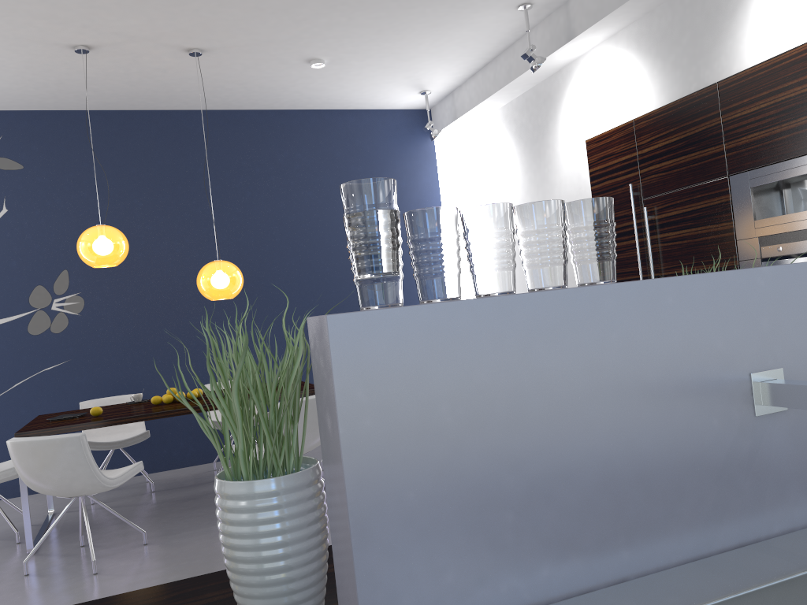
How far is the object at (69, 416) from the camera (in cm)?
503.0
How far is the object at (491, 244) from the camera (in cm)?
93.1
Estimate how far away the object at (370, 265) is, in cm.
87.4
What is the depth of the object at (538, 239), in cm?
96.0
